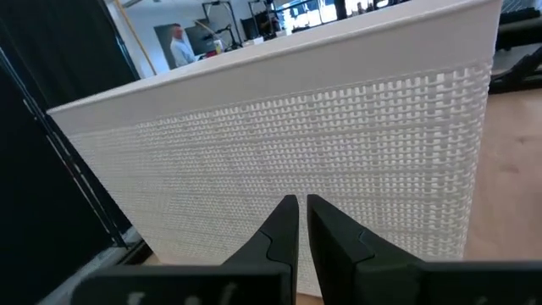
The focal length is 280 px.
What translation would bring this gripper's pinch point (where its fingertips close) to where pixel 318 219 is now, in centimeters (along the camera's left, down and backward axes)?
(-0.4, 0.0, 2.6)

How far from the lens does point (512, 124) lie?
0.449 metres

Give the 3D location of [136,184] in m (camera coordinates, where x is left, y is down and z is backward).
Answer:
(0.131, 0.028, -0.263)

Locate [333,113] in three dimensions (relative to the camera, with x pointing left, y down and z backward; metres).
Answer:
(-0.033, -0.023, -0.152)

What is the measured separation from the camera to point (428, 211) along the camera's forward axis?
0.161 meters

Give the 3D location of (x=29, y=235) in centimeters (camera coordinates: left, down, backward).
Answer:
(127.4, 41.8, -141.9)

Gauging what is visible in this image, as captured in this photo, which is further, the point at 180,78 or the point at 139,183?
the point at 139,183

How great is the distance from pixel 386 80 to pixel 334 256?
9.6 cm

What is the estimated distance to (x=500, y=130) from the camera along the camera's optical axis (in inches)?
17.33

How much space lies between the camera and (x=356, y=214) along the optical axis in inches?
7.20

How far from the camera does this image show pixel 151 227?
0.301 m

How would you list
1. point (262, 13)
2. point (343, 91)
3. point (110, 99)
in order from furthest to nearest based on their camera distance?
point (262, 13) > point (110, 99) > point (343, 91)

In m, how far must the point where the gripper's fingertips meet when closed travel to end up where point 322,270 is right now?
0.031

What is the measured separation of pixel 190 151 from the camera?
0.692 feet

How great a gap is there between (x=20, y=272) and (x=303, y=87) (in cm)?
190.7

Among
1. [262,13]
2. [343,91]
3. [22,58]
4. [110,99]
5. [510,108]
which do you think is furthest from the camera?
[262,13]

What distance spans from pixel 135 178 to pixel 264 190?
0.137m

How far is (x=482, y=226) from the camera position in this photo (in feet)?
0.915

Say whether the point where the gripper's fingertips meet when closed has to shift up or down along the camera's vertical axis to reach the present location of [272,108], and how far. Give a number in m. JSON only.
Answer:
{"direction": "up", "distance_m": 0.047}

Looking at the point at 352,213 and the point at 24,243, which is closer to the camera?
the point at 352,213

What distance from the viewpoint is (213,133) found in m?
0.192

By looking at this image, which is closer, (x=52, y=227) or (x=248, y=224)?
(x=248, y=224)

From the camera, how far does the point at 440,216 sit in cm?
16.0

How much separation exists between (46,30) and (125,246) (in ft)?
4.527

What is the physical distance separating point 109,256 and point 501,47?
2.207m

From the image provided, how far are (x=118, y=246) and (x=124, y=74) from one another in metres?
1.188

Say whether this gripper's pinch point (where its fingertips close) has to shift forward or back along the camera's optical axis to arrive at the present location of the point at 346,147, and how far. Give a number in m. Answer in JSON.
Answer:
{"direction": "forward", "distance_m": 0.050}
